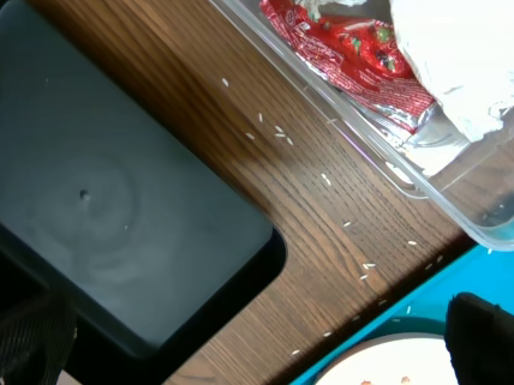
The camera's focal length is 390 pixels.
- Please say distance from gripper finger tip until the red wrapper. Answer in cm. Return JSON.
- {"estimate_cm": 18.1}
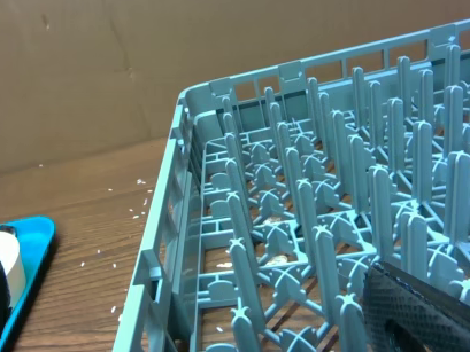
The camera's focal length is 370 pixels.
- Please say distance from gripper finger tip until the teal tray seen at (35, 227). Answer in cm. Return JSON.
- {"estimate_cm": 42.9}
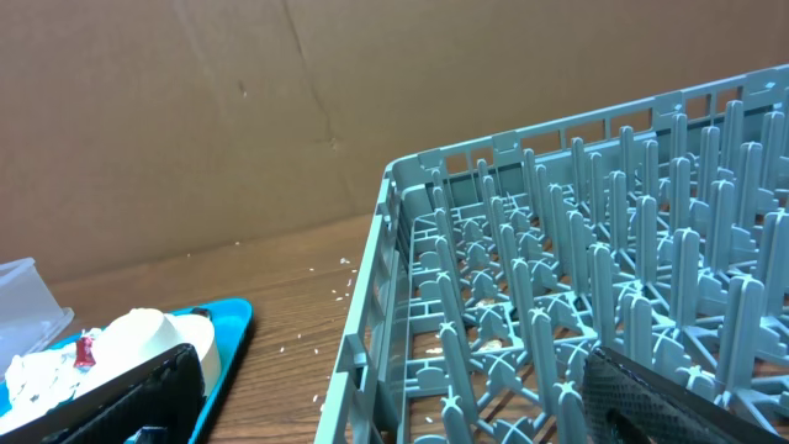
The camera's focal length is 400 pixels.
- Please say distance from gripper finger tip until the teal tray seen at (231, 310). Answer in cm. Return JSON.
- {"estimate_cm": 42.9}
